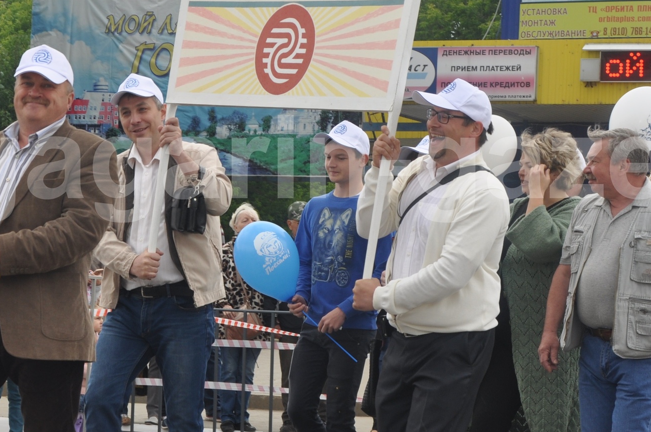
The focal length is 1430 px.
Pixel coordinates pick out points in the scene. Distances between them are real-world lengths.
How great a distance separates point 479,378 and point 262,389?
6351 mm

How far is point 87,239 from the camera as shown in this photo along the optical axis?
17.0 feet

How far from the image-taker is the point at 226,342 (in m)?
11.7

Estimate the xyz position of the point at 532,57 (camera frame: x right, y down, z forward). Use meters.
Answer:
(3.41, -2.61, 23.66)

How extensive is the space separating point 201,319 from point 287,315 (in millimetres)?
4854

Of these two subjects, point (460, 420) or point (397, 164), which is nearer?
point (460, 420)

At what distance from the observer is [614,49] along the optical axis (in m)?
22.9

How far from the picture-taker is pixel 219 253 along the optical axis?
6.98 m

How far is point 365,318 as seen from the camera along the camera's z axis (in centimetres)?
741

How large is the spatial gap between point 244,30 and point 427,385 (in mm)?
2140

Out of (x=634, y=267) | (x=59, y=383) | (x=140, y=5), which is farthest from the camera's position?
(x=140, y=5)

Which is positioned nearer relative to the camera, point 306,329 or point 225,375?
point 306,329

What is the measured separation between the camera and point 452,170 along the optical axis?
5.93 m

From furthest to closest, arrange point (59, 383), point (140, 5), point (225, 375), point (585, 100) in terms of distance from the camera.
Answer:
point (140, 5), point (585, 100), point (225, 375), point (59, 383)

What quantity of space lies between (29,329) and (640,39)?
19.5 m

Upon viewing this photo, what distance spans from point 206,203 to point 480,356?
164cm

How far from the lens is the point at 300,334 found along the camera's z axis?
24.8 feet

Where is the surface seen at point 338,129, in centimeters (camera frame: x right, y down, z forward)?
(7, -47, 780)

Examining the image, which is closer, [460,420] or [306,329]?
[460,420]

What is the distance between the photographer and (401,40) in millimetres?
6474

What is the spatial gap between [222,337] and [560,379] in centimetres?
663

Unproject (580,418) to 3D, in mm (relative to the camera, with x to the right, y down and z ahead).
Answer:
(1165, 923, 6629)

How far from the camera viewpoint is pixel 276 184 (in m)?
46.6
